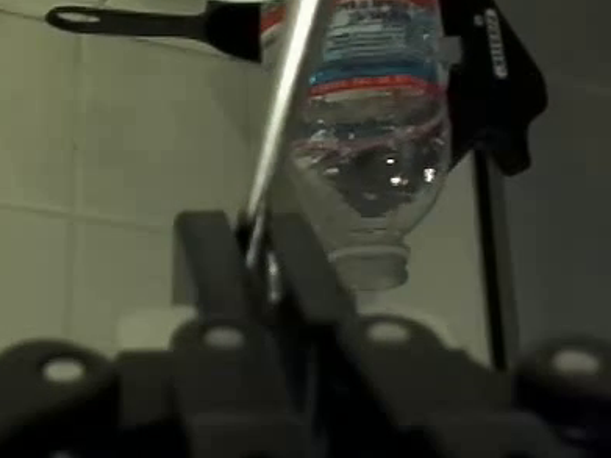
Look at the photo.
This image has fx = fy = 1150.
- Give the range difference of the spot at (571,96) relative to the spot at (42,144). No need to be exact.
- 81 inches
- What's the range from the camera to the spot at (453,53)? No need to be exact.
- 27 inches
- Quick one: the spot at (558,171) nearer the lens than the spot at (25,52)? True or false?
- false
- How far away does the spot at (138,233) sit from the point where this was shot? No need to be exact.
- 26 inches
- How far is the spot at (602,180) from me, looking through this camera? No need to be exact.
- 106 inches
